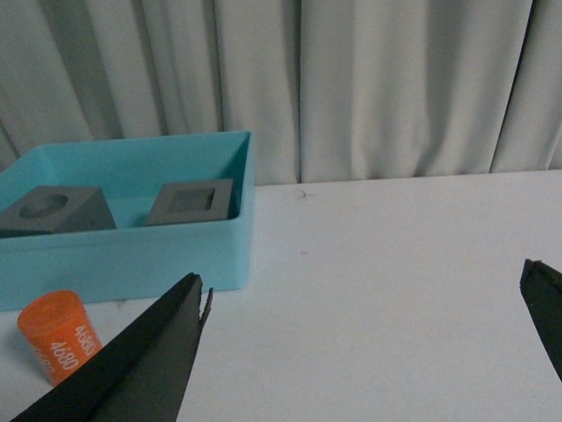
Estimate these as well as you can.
> Which half of the picture would contain the orange cylinder at pixel <53, 322>, left or right, after a flip that keeps the top and bottom edges where they are?
right
> If you covered the left half of this photo with your hand, would most of the orange cylinder at pixel <53, 322> still be visible?
no
